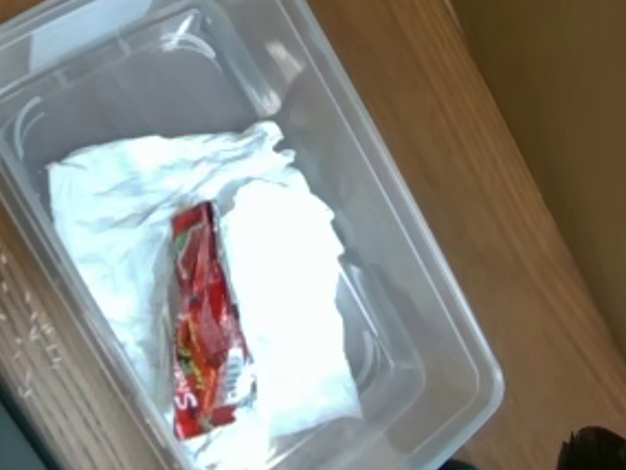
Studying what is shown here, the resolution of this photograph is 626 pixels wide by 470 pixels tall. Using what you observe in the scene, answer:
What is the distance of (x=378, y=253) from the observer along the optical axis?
480 millimetres

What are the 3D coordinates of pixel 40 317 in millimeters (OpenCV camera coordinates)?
(-166, 50, 420)

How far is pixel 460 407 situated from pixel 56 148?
0.956 ft

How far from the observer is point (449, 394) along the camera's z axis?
0.478 metres

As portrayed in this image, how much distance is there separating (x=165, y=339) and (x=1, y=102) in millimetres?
174

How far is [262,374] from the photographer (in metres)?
0.453

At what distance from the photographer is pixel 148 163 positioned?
43.9 centimetres

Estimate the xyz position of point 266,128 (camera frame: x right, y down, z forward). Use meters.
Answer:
(-0.030, -0.068, 0.455)

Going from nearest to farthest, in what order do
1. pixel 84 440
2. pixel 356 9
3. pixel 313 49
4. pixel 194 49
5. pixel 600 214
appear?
pixel 313 49, pixel 84 440, pixel 194 49, pixel 356 9, pixel 600 214

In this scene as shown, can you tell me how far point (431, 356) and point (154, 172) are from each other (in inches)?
8.82

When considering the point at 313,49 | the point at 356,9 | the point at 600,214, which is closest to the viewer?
the point at 313,49

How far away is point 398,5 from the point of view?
549mm

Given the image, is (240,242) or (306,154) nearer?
(240,242)

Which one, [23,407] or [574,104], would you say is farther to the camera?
[574,104]

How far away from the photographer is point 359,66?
53.1 cm

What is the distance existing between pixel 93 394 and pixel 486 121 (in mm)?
361

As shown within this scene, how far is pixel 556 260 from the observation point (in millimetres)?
602

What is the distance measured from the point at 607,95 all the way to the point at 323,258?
22.7 cm

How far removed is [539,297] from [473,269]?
0.066 metres

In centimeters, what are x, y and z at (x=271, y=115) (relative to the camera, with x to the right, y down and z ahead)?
(-2.9, -8.1, 48.0)

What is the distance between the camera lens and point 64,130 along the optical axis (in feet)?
1.404

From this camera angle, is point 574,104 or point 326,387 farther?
point 574,104

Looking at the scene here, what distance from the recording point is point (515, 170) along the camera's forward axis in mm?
588
